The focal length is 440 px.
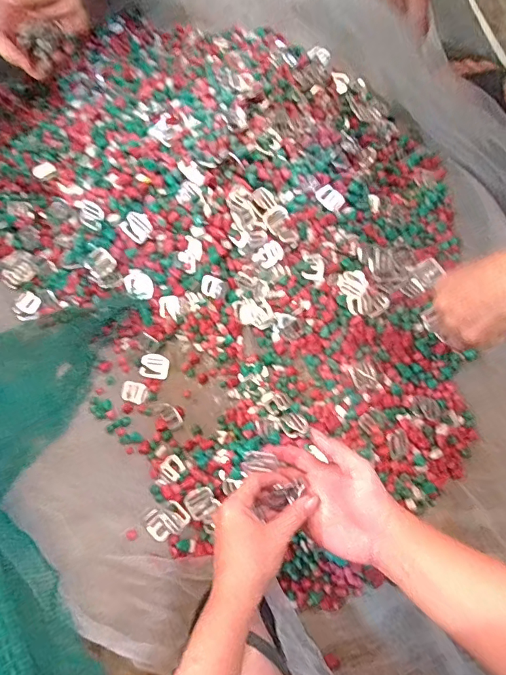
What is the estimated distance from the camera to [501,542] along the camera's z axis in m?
0.499

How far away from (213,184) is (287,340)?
0.735 ft

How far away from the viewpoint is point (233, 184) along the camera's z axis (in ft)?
1.889

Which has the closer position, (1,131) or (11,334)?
(11,334)

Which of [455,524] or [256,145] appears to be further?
[256,145]

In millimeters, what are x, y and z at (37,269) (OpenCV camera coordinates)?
(-296, -93, 606)

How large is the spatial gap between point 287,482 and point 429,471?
20.1cm

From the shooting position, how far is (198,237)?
1.932 ft

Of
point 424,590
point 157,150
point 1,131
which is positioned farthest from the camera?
point 1,131

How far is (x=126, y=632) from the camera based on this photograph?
18.40 inches

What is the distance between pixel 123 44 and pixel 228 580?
801 millimetres

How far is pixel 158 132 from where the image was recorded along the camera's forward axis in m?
0.573

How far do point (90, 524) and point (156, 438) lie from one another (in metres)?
0.122

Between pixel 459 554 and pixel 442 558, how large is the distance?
0.013 meters

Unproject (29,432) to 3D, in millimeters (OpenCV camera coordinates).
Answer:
(-279, 118, 545)

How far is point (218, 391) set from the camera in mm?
578

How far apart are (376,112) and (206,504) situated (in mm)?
609

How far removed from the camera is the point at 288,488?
45.2 cm

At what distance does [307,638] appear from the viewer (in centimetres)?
46.9

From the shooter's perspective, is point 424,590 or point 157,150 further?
point 157,150

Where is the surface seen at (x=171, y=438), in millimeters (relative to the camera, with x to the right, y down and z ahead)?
(-104, 129, 558)

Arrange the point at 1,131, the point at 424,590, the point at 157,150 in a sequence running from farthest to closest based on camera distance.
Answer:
the point at 1,131 → the point at 157,150 → the point at 424,590

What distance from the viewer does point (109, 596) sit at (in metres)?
0.476
